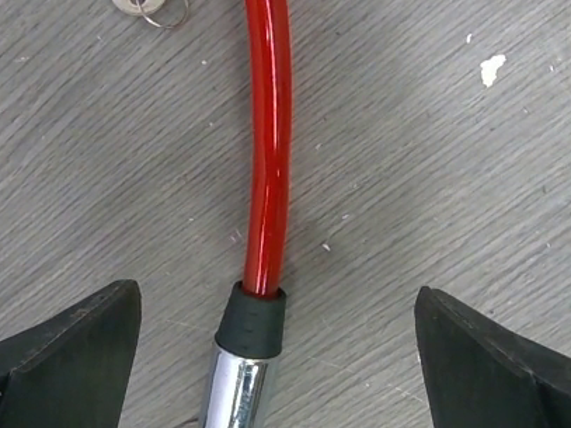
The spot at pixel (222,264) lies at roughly 207 millimetres from the camera.
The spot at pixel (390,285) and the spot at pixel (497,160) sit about 58 millimetres from each other.
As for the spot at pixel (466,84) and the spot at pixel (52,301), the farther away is the spot at pixel (52,301).
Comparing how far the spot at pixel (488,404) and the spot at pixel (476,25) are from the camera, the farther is the spot at pixel (476,25).
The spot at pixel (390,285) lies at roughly 204 millimetres from the camera.
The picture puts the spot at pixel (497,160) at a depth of 191 millimetres.
